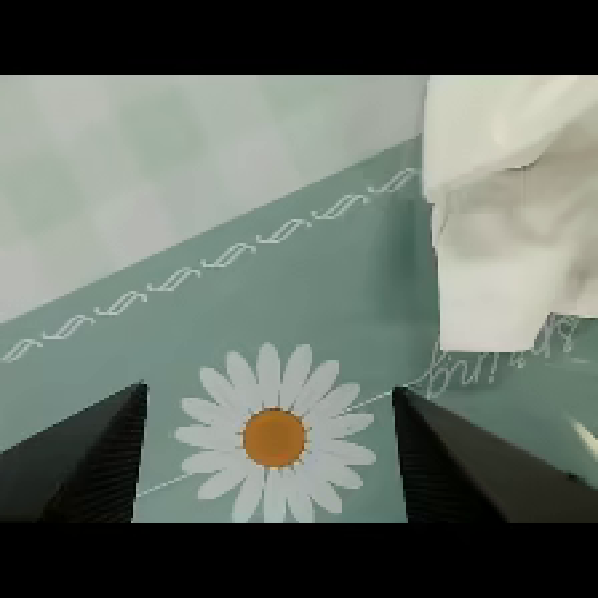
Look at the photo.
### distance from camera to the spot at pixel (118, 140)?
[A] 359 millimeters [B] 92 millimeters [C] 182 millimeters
A

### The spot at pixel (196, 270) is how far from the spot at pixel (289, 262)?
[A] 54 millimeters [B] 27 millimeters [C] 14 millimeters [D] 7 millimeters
A

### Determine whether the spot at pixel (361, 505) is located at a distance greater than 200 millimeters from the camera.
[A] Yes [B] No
A

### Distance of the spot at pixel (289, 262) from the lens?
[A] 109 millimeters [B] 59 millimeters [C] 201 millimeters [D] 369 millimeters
D

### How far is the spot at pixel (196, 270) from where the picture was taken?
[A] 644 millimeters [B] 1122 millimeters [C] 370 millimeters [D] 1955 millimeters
C

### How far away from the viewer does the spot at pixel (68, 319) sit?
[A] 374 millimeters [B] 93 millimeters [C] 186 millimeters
A

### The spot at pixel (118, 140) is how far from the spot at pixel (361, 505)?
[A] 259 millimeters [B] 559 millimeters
A

